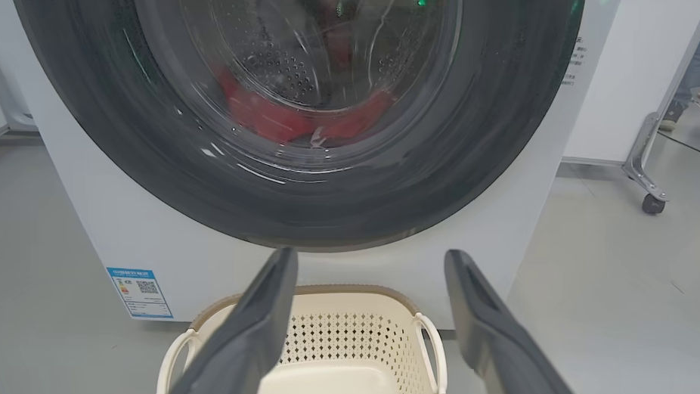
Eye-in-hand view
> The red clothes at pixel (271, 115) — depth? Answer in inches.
Somewhere near 17.6 in.
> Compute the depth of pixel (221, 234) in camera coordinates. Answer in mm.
Around 477 mm.
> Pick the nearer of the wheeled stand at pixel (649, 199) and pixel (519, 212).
Pixel (519, 212) is closer.
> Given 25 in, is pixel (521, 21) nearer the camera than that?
yes
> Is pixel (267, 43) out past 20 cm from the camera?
yes
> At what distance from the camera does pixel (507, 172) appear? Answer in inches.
Maybe 16.1 in.
